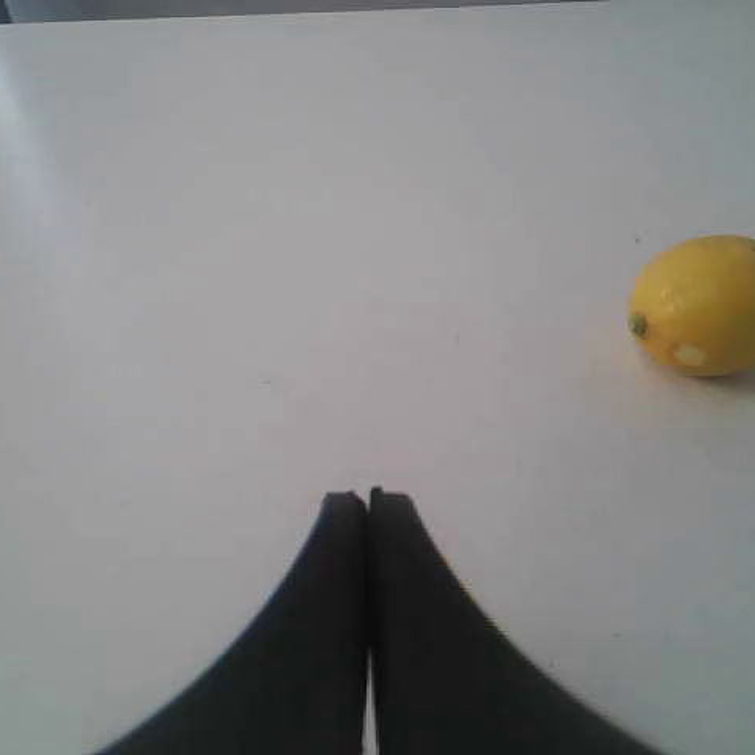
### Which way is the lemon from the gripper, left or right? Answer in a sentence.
Horizontally, the lemon is offset from the gripper to the right.

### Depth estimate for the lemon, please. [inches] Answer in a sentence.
The estimated depth of the lemon from the camera is 11.3 in.

